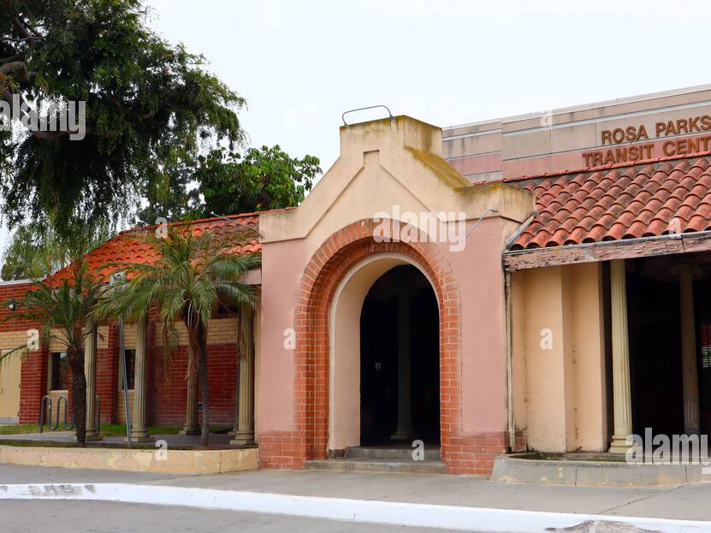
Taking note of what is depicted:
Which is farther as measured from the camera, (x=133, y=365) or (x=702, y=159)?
(x=133, y=365)

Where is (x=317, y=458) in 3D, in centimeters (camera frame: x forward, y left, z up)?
(1427, 55, -283)

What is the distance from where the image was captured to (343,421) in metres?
14.6

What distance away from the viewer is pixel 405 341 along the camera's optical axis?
61.7ft

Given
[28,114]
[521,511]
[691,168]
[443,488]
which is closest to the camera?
[521,511]

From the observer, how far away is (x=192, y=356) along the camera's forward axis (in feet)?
50.4

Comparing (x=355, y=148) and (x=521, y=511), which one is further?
(x=355, y=148)

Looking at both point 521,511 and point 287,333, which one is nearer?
point 521,511

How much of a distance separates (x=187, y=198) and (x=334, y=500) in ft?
101

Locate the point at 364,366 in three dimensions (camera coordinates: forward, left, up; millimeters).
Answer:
(19606, -178, -2039)

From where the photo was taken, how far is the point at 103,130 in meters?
18.2

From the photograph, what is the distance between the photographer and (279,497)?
423 inches

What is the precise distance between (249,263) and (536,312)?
4.78 metres

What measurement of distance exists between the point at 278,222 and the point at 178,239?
5.19 ft

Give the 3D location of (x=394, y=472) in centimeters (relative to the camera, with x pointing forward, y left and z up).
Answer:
(1341, -55, -288)

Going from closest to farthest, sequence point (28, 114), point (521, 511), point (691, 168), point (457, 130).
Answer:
point (521, 511), point (691, 168), point (28, 114), point (457, 130)

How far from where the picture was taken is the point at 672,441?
14983mm

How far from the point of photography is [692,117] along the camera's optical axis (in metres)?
19.2

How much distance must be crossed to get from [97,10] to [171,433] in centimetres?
913

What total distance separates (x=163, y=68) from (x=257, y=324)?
5.74 metres

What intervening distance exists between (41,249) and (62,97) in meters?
3.63

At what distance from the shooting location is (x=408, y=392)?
1822 cm

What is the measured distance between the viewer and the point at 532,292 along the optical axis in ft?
43.0
